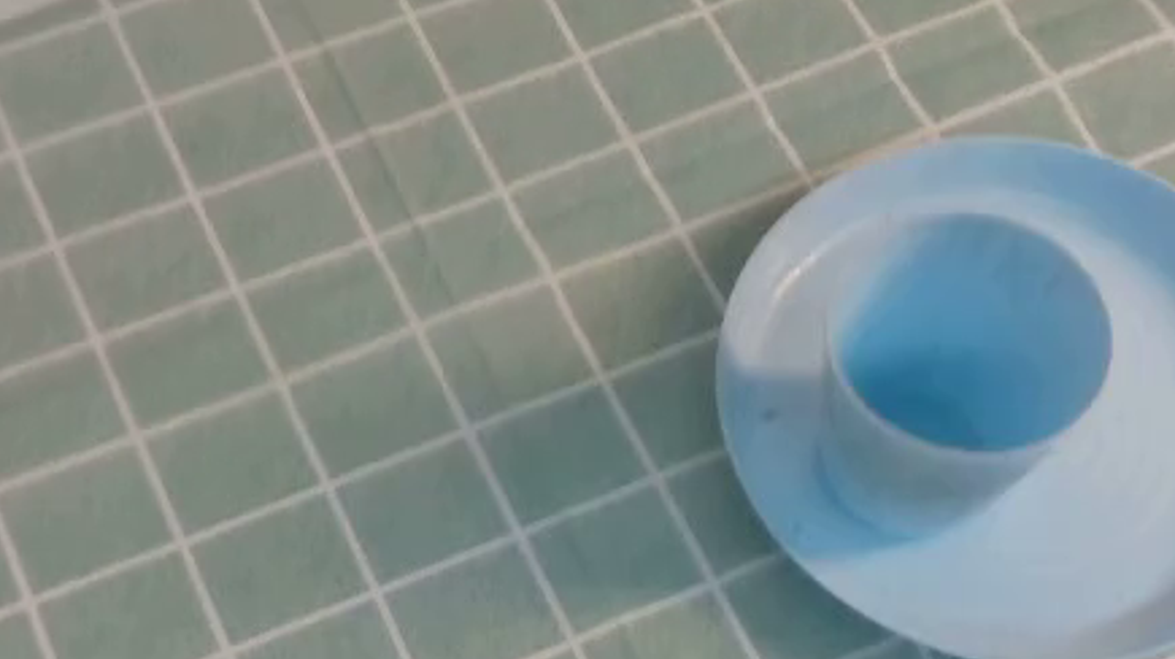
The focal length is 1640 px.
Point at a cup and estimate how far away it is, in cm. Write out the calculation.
Location: (968, 341)
Edges: (829, 481), (1062, 248)
Apparent size = sqrt((1062 - 829)**2 + (481 - 248)**2) = 330 px
True size ~ 9.5 cm
Distance from the camera = focal length * true size / apparent size = 1640 * 9.5 / 330 = 47.2 cm
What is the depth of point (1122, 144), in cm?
57.6
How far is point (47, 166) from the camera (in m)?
0.570
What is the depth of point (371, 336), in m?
0.546
